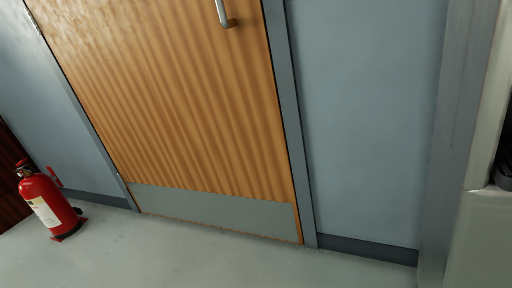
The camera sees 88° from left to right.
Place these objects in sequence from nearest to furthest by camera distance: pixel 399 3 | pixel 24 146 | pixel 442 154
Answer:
pixel 442 154, pixel 399 3, pixel 24 146

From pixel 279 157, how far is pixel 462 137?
0.580 m

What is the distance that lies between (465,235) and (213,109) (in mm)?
755

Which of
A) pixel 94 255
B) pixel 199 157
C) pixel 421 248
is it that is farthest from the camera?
pixel 94 255

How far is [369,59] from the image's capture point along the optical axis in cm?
66.8

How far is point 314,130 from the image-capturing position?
2.735 ft

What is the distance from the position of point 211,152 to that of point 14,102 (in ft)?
4.281

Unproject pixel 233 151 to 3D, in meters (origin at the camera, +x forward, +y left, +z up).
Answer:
(1.004, 0.085, -0.028)

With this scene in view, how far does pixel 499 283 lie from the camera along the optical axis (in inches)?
17.48

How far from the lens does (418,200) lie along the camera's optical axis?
81.5cm

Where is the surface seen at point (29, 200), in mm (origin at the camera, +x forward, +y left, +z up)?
(1364, 1163, -290)

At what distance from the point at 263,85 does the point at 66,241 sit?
1461mm

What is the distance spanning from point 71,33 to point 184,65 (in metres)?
0.517

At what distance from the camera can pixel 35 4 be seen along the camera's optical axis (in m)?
1.021

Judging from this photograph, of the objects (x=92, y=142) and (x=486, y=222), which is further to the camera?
(x=92, y=142)

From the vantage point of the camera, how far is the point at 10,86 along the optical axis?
56.48 inches

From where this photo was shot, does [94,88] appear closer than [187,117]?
No

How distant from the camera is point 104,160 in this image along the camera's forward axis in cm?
144.1

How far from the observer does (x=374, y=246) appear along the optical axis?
975 mm

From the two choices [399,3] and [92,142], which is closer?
[399,3]

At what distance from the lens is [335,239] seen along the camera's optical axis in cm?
103.8

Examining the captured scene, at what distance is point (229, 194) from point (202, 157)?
0.201m

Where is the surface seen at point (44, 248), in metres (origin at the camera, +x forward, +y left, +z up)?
(1.467, 1.168, -0.577)
